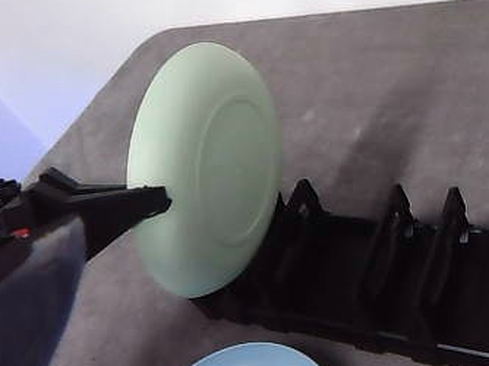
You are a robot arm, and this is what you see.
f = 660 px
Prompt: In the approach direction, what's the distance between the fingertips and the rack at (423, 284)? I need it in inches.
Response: 10.8 in ahead.

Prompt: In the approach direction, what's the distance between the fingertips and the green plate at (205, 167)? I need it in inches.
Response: 12.3 in ahead.

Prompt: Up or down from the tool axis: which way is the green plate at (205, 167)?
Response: You'd move down.

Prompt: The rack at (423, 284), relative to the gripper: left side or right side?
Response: It's right for the rack at (423, 284).

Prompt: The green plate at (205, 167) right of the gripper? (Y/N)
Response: N

